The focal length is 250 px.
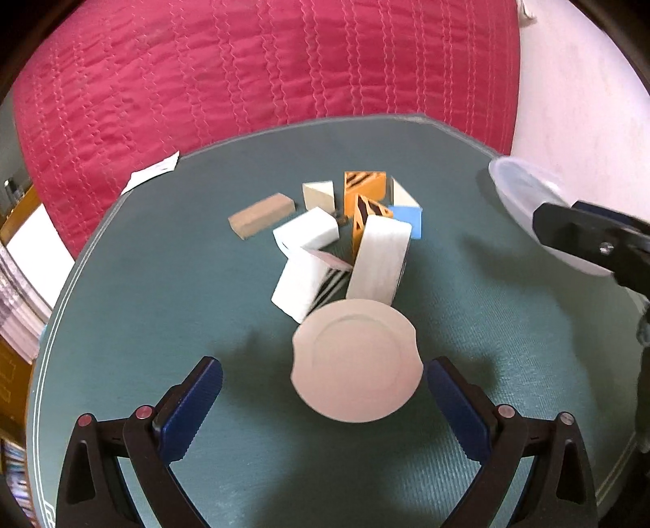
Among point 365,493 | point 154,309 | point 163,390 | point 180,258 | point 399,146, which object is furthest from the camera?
point 399,146

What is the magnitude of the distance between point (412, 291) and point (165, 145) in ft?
2.00

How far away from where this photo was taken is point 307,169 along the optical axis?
283mm

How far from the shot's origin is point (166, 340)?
0.477ft

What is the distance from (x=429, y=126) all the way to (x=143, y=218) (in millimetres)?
528

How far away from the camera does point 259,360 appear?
0.441 ft

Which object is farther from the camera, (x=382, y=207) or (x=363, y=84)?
(x=363, y=84)

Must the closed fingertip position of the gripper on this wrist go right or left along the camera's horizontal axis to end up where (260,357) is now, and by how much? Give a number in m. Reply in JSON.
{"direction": "left", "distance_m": 0.038}

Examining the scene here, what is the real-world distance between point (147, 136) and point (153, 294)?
50.0cm

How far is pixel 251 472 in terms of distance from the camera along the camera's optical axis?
3.61 inches

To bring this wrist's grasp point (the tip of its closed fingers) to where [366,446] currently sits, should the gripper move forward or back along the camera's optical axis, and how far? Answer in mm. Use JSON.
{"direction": "back", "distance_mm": 31}

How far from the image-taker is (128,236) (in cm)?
24.8

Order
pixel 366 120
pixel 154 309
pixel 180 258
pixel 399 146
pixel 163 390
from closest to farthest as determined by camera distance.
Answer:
pixel 163 390, pixel 154 309, pixel 180 258, pixel 399 146, pixel 366 120

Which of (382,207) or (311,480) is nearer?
(311,480)

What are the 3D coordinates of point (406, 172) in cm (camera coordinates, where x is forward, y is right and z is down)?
(26.3, 9.4, -12.9)

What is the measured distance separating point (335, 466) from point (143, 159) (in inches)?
26.78

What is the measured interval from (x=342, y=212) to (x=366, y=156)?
13.1 centimetres

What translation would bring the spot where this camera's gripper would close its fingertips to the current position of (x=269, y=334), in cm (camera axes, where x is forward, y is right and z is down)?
(1.5, -3.4, -0.3)

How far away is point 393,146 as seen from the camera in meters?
0.32

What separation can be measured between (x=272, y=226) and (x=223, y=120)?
0.43 meters

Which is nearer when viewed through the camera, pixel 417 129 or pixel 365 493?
pixel 365 493

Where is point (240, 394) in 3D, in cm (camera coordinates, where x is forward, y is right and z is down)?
(12.1, -4.7, 6.1)

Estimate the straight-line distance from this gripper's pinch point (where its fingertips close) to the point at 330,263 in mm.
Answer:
49

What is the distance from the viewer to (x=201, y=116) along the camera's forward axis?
0.42m

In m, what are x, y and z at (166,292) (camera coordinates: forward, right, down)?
(0.176, -0.131, 0.008)

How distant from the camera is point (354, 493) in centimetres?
8.3

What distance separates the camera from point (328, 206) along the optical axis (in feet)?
0.65
